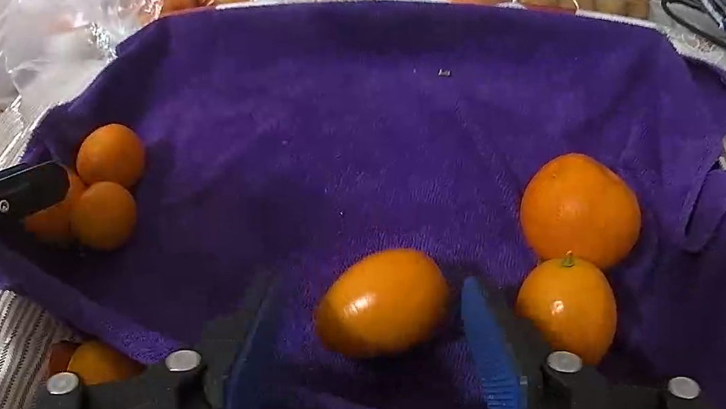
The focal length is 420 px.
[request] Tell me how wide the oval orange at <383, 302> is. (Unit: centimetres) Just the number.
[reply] 4.1
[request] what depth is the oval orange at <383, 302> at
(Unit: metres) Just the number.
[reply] 0.113
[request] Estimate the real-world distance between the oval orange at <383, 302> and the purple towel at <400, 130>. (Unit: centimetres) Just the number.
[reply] 10.3
